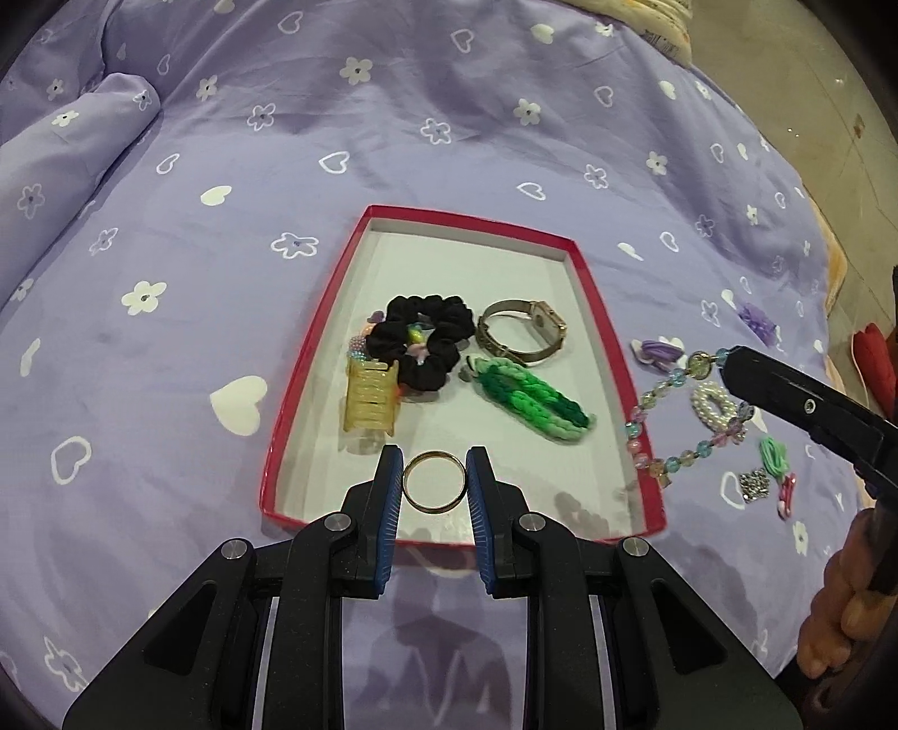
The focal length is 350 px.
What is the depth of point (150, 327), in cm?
19.4
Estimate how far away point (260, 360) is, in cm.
20.1
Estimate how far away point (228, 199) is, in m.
0.29
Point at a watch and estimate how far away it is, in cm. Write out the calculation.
Position in the image: (547, 323)
Endpoints: (475, 330), (566, 335)
Span in pixels = √((566 - 475)² + (335 - 330)²) = 91 px
Real span ≈ 6.7 cm
Depth = focal length · real span / span in pixels = 350 · 6.7 / 91 = 25.8 cm
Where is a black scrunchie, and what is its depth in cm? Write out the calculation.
Position in the image: (450, 318)
Endpoints: (385, 312), (459, 358)
Span in pixels = √((459 - 385)² + (358 - 312)²) = 87 px
Real span ≈ 5.6 cm
Depth = focal length · real span / span in pixels = 350 · 5.6 / 87 = 22.5 cm
